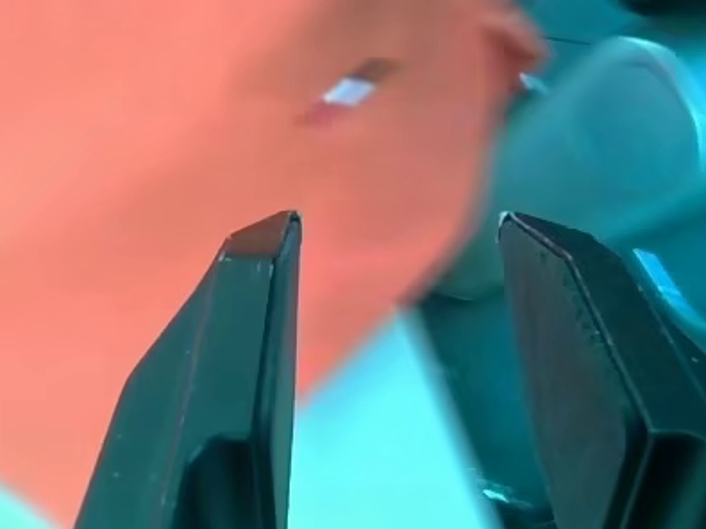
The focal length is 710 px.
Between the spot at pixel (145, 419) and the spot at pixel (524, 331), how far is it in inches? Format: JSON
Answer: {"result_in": 2.0}
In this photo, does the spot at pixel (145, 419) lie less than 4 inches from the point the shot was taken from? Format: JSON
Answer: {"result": true}
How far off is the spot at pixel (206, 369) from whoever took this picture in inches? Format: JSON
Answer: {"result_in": 2.7}
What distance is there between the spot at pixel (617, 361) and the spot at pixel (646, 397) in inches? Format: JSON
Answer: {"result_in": 0.2}
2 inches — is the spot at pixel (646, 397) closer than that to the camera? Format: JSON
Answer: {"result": false}
